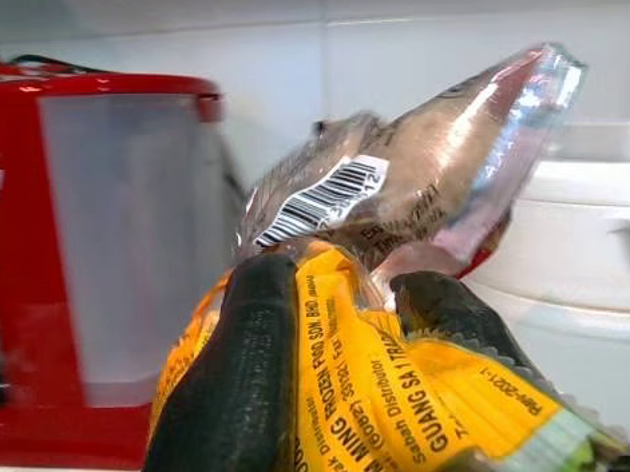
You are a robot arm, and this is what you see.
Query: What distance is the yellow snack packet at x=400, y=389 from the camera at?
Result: Roughly 6 cm
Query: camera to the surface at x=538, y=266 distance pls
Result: Roughly 30 cm
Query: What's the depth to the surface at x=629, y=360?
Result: Roughly 29 cm
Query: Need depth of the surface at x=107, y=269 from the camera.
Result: Roughly 36 cm
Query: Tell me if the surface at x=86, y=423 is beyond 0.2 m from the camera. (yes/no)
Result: Yes
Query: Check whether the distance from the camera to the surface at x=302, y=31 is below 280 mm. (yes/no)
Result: No
